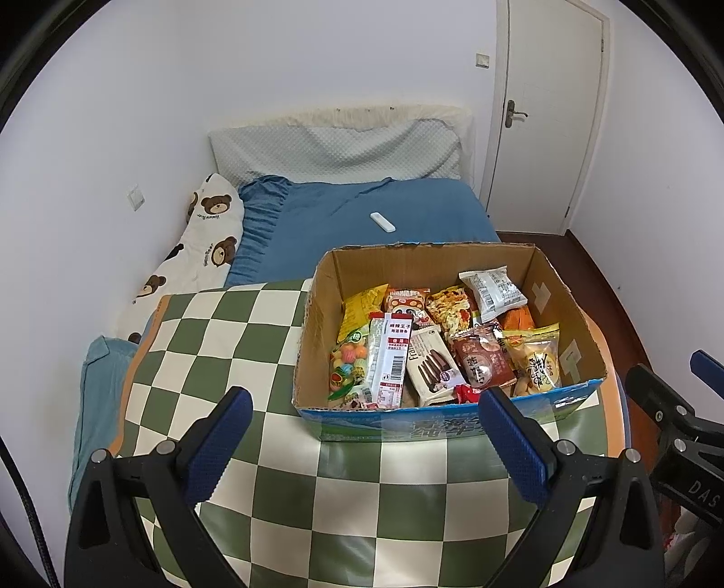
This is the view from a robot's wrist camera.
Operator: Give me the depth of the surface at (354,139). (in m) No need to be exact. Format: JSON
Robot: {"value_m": 1.29}
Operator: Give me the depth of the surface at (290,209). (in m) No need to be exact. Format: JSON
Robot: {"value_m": 1.29}
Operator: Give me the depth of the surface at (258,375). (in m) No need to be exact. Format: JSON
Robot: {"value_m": 0.36}
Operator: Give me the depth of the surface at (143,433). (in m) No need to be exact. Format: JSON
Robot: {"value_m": 0.30}
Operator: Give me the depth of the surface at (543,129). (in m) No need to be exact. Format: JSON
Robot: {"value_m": 1.19}
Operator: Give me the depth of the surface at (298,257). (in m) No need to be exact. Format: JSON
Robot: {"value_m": 1.07}
